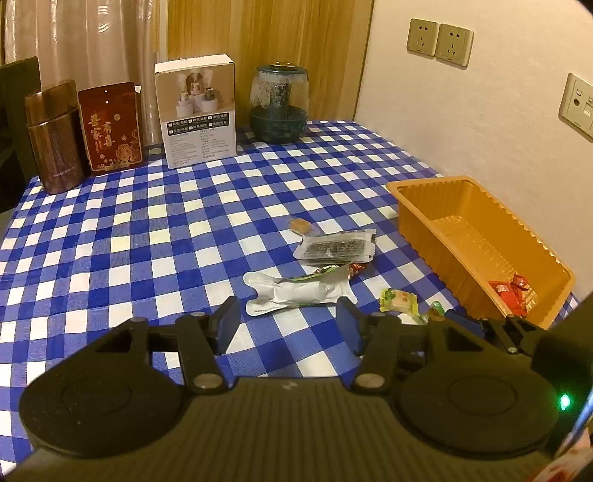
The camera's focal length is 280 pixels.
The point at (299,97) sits 51.8 cm from the camera.
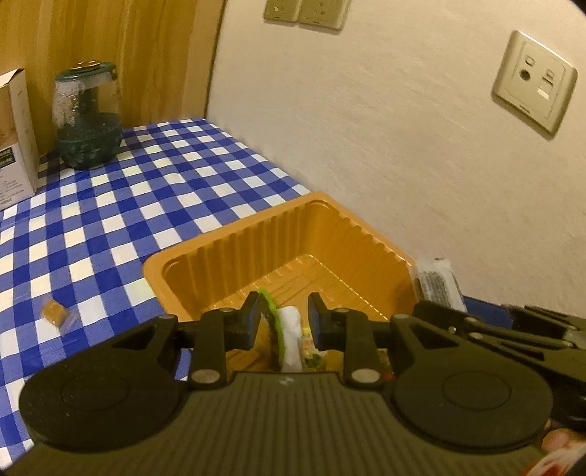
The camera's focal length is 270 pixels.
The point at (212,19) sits 43.4 cm from the camera.
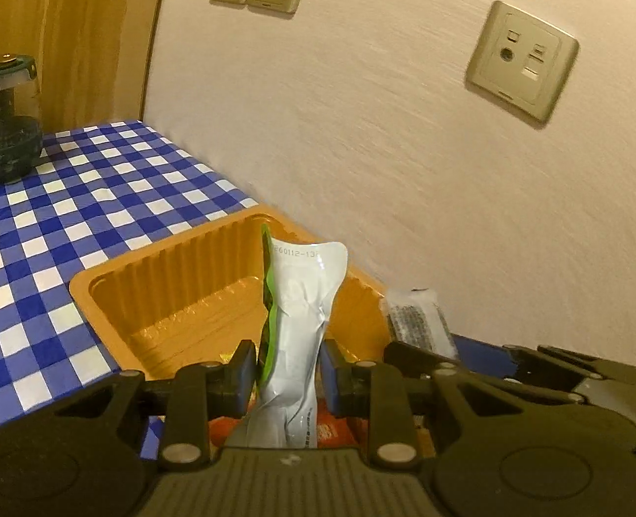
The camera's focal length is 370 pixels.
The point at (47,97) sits 43.2 cm from the camera.
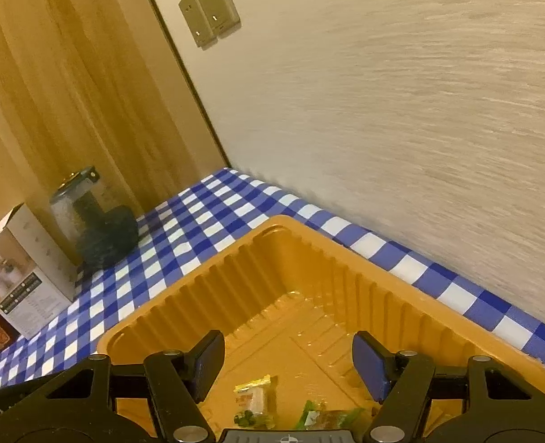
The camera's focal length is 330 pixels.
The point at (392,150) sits 26.1 cm from the camera.
